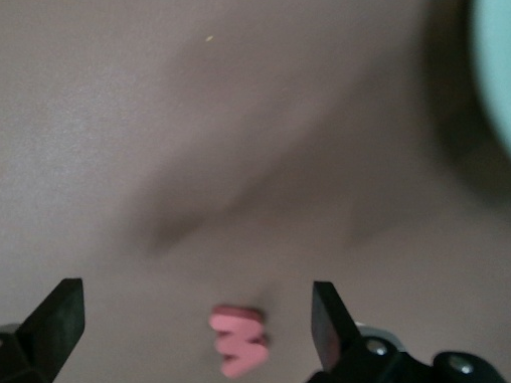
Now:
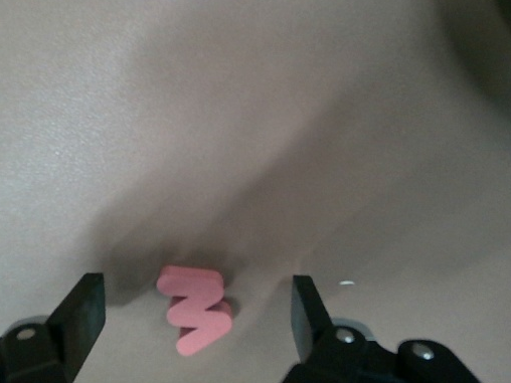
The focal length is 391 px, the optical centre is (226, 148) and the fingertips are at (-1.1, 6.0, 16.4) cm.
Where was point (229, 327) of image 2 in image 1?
[266, 356]
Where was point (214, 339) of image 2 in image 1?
[253, 365]
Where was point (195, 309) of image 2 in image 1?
[237, 341]
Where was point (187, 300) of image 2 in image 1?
[231, 334]
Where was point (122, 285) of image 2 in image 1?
[178, 321]
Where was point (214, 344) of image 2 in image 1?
[253, 370]
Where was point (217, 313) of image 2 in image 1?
[256, 345]
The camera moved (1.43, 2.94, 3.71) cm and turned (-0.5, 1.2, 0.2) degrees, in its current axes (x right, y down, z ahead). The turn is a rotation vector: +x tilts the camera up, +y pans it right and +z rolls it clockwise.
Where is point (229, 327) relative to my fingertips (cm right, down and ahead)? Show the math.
Same point in image 1: (266, 356)
Lens distortion: small
Without the rotation = (266, 356) rotated by (0.5, -1.2, -0.2) degrees = (258, 351)
Parallax in x = 258 - 229 = 29 px
Pixels from centre = 258 - 226 = 32 px
Depth = (focal length · move right - pixels from centre · move ahead) / parallax = (391 · 1.43 - 32 · 3.71) / 29 = (559.13 - 118.72) / 29 = 440.41 / 29 = 15.2 cm
Right of the camera = (x - centre x) · depth / focal length = (229 - 226) · 15.2 / 391 = 0.1 cm
Down from the camera = (y - centre y) · depth / focal length = (327 - 148) · 15.2 / 391 = 7.0 cm
From the fingertips = (right, down, depth) - fingertips = (0.1, 7.0, 15.2) - (-1.1, 6.0, 16.4) = (1.2, 1.0, -1.2) cm
Between the fingers? yes
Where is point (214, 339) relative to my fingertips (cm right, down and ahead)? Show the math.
Same point in image 1: (253, 365)
Lens distortion: small
Without the rotation = (253, 365) rotated by (0.5, -1.2, -0.2) degrees = (245, 360)
Parallax in x = 245 - 214 = 31 px
Pixels from centre = 245 - 226 = 19 px
Depth = (focal length · move right - pixels from centre · move ahead) / parallax = (391 · 1.43 - 19 · 3.71) / 31 = (559.13 - 70.49) / 31 = 488.64 / 31 = 15.8 cm
Right of the camera = (x - centre x) · depth / focal length = (214 - 226) · 15.8 / 391 = -0.5 cm
Down from the camera = (y - centre y) · depth / focal length = (339 - 148) · 15.8 / 391 = 7.7 cm
From the fingertips = (right, down, depth) - fingertips = (-0.5, 7.7, 15.8) - (-1.1, 6.0, 16.4) = (0.6, 1.7, -0.6) cm
Between the fingers? maybe
